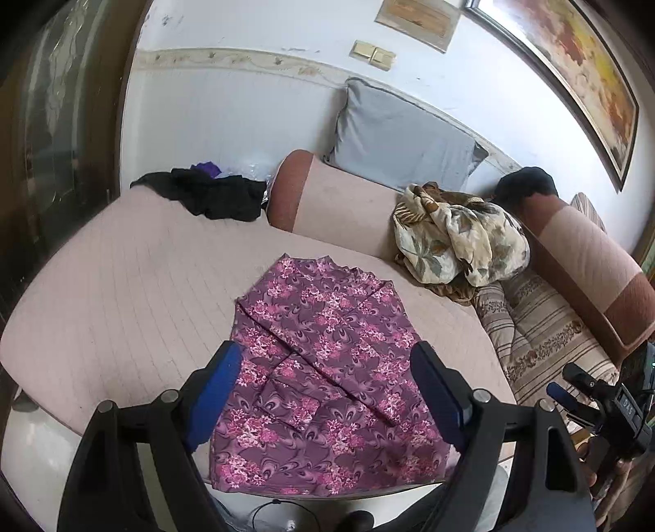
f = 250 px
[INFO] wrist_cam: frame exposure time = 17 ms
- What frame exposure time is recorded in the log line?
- 17 ms
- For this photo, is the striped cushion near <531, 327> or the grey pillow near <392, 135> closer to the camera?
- Should be the striped cushion.
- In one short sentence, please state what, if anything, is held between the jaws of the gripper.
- The gripper is not holding anything between its jaws.
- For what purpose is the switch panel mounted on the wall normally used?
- Turning lights on and off
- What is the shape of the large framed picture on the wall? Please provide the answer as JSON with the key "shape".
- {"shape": "rectangular"}
